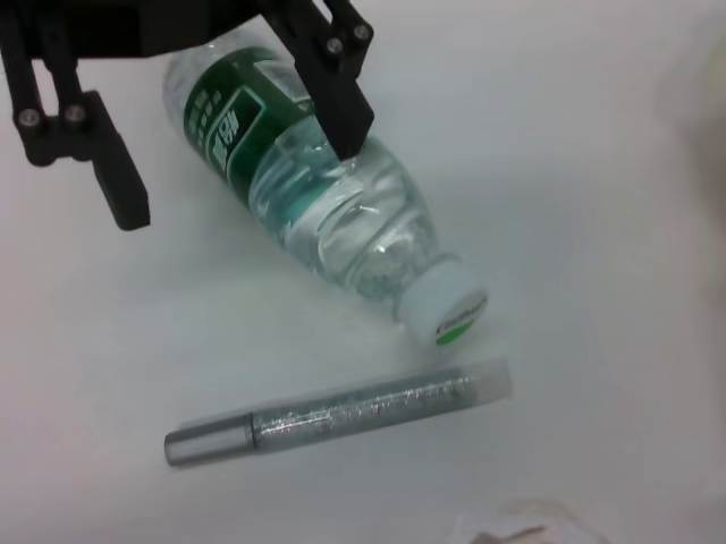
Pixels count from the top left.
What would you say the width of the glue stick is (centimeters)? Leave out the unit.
1.5
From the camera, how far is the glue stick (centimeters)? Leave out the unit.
25.3
